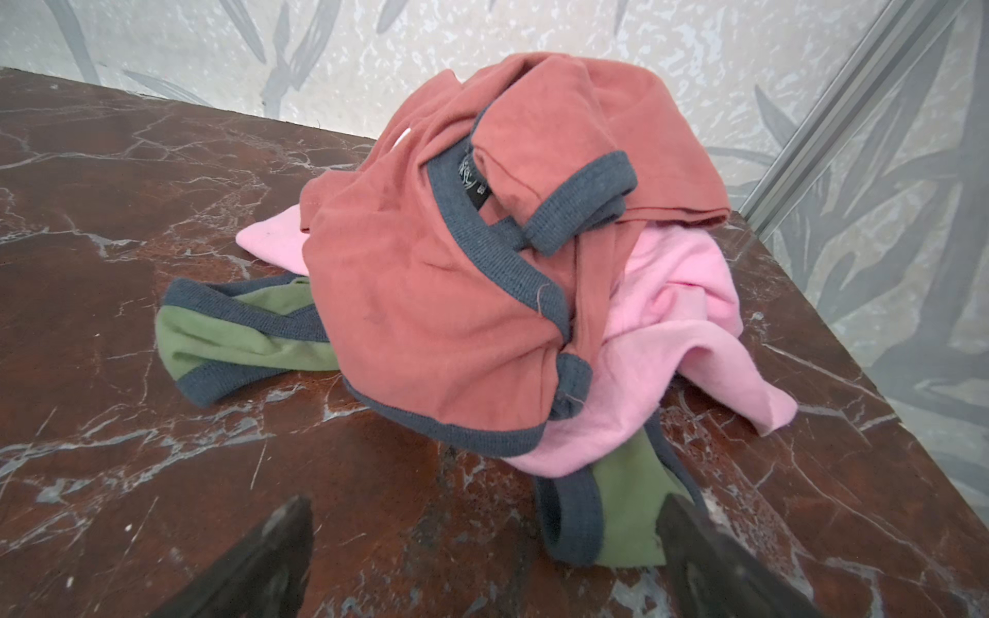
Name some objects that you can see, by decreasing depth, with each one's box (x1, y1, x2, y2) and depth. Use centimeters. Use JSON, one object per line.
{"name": "light pink garment", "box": [235, 204, 309, 276], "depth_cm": 24.1}
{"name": "light pink garment", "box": [506, 225, 797, 477], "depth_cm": 18.5}
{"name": "green garment", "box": [155, 276, 339, 405], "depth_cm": 16.9}
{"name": "green garment", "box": [592, 430, 689, 567], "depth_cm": 14.4}

